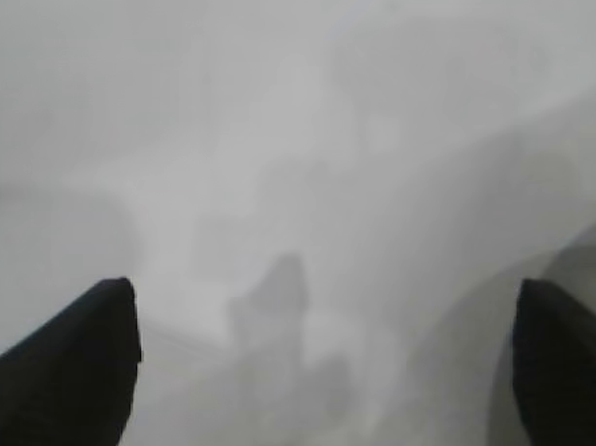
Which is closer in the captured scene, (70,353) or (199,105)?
(70,353)

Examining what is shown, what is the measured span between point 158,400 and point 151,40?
0.132 meters

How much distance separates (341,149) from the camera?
0.907 ft

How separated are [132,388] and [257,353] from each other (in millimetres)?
139

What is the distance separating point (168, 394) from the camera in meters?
0.252

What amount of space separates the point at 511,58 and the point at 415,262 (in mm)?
103

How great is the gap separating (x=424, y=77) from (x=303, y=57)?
0.053 meters

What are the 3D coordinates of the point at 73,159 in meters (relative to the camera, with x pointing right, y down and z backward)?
(-0.081, -0.023, -0.253)

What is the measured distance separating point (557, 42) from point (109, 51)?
194mm

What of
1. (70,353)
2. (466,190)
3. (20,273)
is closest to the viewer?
(70,353)

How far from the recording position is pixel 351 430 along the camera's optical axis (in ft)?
0.868

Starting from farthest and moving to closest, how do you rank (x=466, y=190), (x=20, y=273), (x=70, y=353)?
(x=466, y=190), (x=20, y=273), (x=70, y=353)

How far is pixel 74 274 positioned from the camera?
0.249 metres

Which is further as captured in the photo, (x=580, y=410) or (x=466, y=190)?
(x=466, y=190)

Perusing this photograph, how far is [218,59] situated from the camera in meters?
0.270

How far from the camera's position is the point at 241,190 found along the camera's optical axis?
266 mm

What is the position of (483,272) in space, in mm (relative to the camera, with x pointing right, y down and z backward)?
(76, 20, -284)

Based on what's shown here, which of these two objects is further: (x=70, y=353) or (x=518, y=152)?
(x=518, y=152)

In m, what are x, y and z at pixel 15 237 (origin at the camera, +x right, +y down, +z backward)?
(-0.097, 0.005, -0.247)

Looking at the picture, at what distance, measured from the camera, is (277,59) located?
0.275 meters

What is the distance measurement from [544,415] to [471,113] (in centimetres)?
20.0

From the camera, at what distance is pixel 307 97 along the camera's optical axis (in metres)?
0.276

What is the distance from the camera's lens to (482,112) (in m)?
0.293
